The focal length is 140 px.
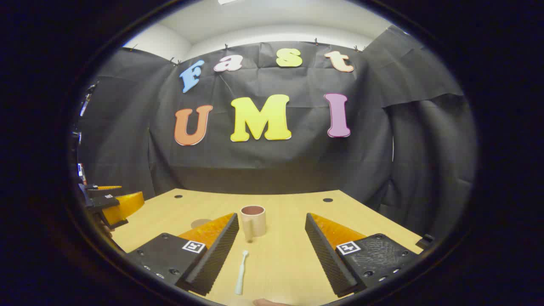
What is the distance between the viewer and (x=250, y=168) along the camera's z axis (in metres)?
0.75

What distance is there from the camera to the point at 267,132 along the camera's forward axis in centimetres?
74.5

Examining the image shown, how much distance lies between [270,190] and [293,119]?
0.48 meters

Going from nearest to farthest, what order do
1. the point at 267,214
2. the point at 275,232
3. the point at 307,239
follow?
the point at 307,239 → the point at 275,232 → the point at 267,214

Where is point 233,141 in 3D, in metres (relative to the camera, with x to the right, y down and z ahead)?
(-0.228, -0.100, 0.756)

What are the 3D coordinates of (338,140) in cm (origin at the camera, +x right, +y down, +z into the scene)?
(36.7, -10.3, 69.6)

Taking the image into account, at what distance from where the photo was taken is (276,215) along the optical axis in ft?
1.64

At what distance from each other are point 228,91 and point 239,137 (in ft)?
1.21

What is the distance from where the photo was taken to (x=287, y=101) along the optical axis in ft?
2.42

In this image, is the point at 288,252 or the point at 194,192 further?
the point at 194,192

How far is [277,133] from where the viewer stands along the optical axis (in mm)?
739

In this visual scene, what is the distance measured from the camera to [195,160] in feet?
2.47

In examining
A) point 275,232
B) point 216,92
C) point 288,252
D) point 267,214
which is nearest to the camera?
point 288,252

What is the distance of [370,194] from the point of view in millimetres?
687

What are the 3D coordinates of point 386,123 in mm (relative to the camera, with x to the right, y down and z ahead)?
(741, -246, 631)

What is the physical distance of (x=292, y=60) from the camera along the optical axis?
75.4 cm

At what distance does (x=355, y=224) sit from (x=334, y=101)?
2.353 feet

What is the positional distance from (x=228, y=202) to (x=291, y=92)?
78.4 centimetres

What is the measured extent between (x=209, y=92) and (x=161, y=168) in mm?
730

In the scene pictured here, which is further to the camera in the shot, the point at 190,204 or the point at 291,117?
the point at 291,117

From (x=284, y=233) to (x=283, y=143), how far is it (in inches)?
20.28

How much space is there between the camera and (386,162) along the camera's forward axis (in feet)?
2.14
